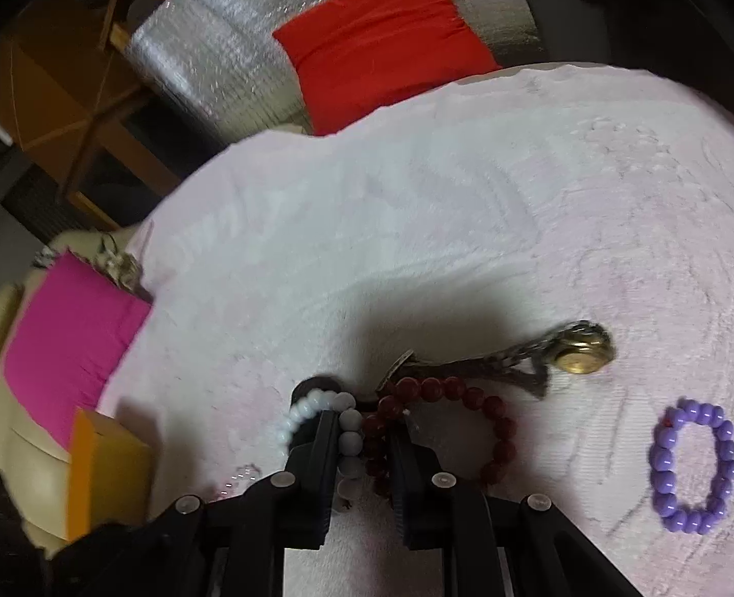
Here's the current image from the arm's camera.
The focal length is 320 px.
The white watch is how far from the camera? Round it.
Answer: I can't tell, because I don't see any white watch.
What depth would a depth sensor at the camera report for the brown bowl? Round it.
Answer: This image doesn't seem to have a brown bowl in it.
is there a gold watch here
Answer: Yes
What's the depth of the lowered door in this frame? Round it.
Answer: I don't see the lowered door anywhere in the frame.
